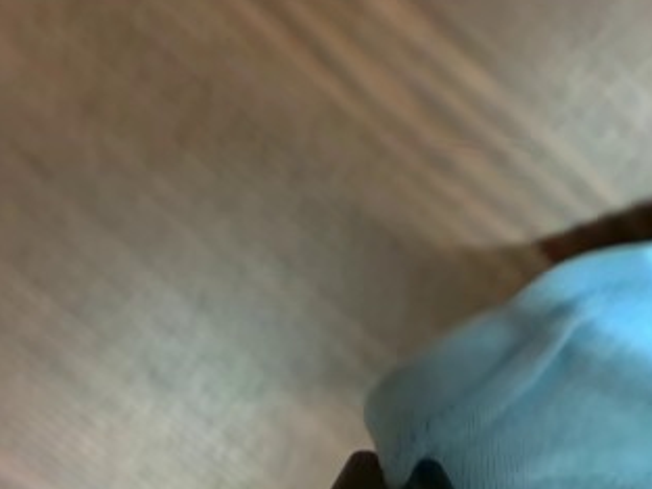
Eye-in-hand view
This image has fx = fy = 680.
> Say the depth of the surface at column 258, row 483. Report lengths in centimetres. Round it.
19 centimetres
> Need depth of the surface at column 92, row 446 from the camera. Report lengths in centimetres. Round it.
19 centimetres
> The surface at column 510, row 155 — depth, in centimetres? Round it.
15 centimetres
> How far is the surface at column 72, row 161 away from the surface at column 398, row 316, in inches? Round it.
3 inches
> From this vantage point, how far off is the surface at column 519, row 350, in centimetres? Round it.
17 centimetres
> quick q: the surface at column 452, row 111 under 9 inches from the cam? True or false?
True
